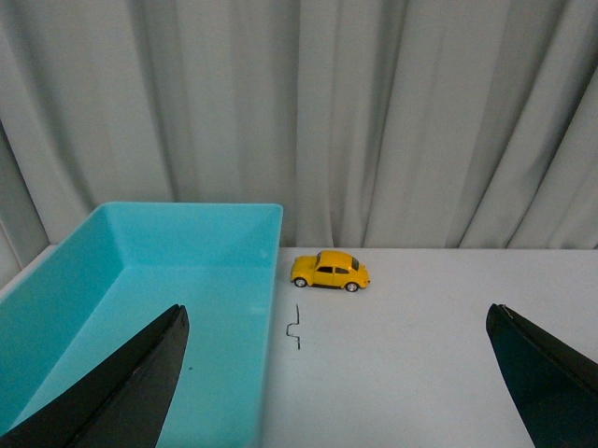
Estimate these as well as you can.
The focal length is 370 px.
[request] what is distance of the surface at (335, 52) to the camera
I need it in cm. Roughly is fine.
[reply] roughly 43 centimetres
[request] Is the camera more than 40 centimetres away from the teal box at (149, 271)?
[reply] yes
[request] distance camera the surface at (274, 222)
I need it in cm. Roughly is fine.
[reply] roughly 50 centimetres
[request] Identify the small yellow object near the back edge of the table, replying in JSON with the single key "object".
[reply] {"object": "toy car"}
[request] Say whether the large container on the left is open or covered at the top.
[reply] It is open at the top.
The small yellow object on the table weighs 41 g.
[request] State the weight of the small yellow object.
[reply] 41 g
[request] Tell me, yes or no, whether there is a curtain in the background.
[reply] Yes, a pale grey curtain hangs across the background.
